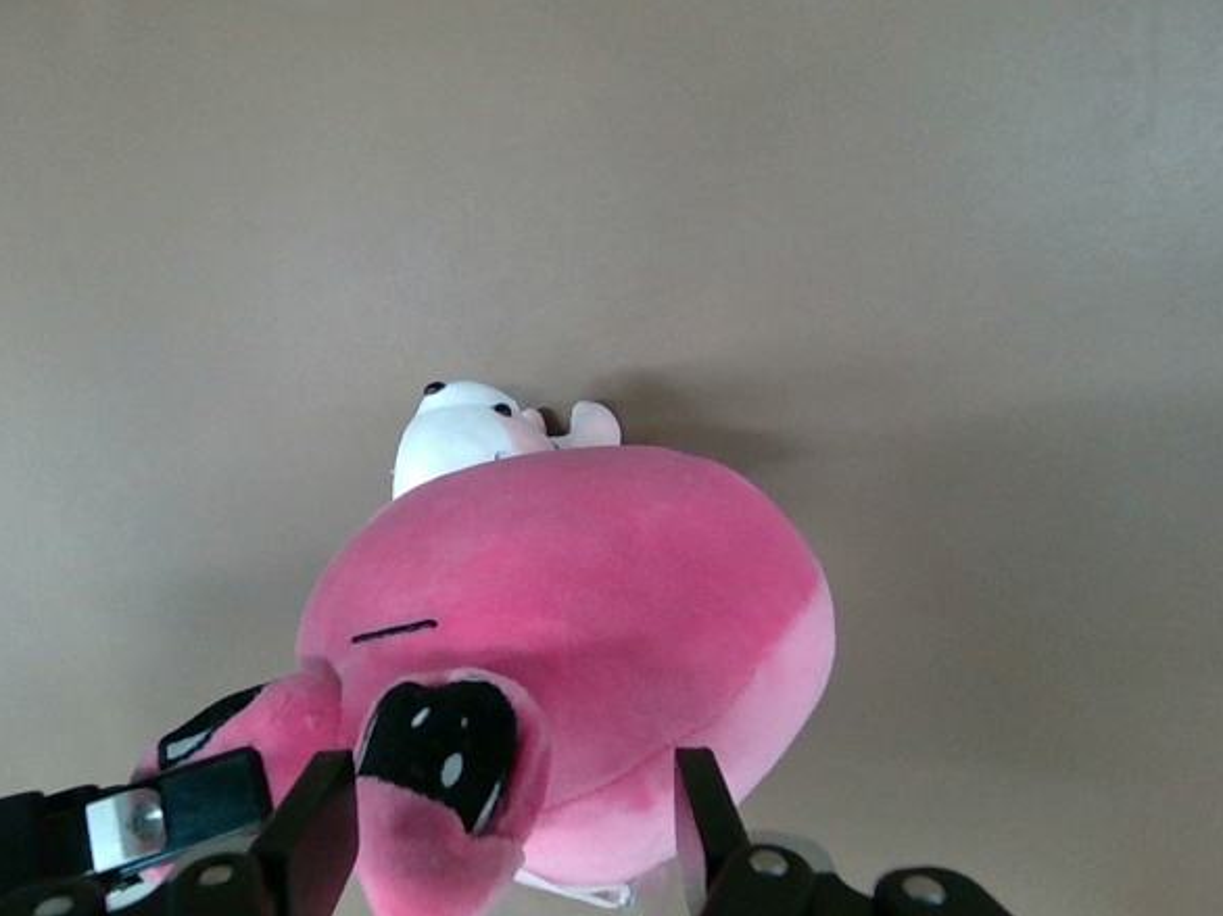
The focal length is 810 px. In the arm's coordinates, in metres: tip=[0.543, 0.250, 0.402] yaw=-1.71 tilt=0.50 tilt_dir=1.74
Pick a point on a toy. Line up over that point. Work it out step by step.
Toy: pixel (549, 618)
Where the gripper would land: (513, 781)
Offset right in the image: about -0.012 m (measured in the arm's xy plane; from this camera angle, the point appears right of the landing spot)
Offset up in the image: about 0.018 m
Image right, in the arm's axes = (cos(yaw), sin(yaw)) = (cos(-1.71), sin(-1.71)) = (-0.139, -0.990)
Image up, in the arm's axes = (-sin(yaw), cos(yaw)) = (0.990, -0.139)
Move = offset right * image right + offset up * image up = -0.012 * (-0.139, -0.990) + 0.018 * (0.990, -0.139) = (0.019, 0.009) m
Target = tip + move = (0.543, 0.250) + (0.019, 0.009) = (0.562, 0.259) m
Distance to move = sqrt(0.019^2 + 0.009^2) = 0.021 m
Lined up before the move (within 0.02 m)? 0.021 >= 0.02, so no
